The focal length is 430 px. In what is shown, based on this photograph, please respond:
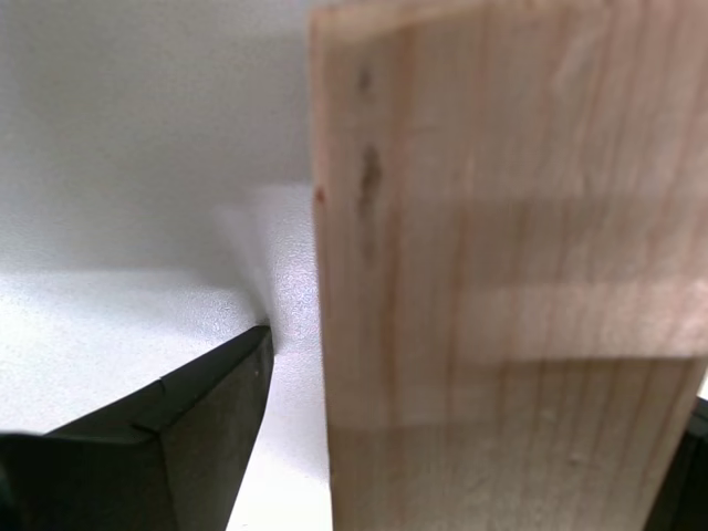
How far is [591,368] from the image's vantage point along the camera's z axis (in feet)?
0.18

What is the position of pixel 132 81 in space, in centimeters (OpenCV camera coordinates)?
(-4.4, -3.6, 8.1)

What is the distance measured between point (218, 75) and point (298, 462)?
0.349 ft

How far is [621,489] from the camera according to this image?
0.06m

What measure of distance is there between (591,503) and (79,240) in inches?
4.34

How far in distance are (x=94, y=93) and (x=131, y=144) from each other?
0.035ft

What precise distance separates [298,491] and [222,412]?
0.240 ft

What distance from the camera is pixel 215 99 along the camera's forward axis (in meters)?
0.08

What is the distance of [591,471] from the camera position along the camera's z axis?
6.2 cm

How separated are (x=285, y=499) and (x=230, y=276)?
0.262ft

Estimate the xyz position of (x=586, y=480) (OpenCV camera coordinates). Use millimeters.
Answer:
(33, 31, 62)

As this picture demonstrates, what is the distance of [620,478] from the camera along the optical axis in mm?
61

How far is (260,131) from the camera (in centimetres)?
8.6

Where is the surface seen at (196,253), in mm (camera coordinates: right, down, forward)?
(-37, -3, 97)

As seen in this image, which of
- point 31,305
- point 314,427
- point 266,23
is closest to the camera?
point 266,23

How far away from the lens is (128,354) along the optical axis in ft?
0.36

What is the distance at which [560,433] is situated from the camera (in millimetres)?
60

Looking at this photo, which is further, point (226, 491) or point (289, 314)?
point (289, 314)

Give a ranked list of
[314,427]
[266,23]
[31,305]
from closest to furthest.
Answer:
1. [266,23]
2. [31,305]
3. [314,427]

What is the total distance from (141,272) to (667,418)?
10.3 cm

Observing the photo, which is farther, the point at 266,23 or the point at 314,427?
the point at 314,427

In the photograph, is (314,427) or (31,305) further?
(314,427)

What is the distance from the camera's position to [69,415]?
0.12m
